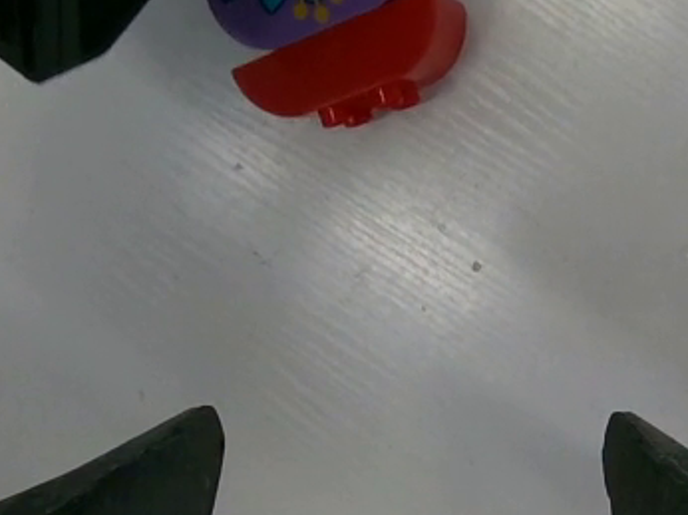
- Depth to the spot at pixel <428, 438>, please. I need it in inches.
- 10.1 in
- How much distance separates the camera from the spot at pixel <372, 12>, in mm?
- 208 mm
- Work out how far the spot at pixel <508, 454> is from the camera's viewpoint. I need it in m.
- 0.246 m
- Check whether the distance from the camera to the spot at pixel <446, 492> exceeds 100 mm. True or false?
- true
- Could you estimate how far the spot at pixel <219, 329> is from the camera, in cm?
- 28.3 cm
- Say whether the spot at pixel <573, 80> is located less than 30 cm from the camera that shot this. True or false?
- true
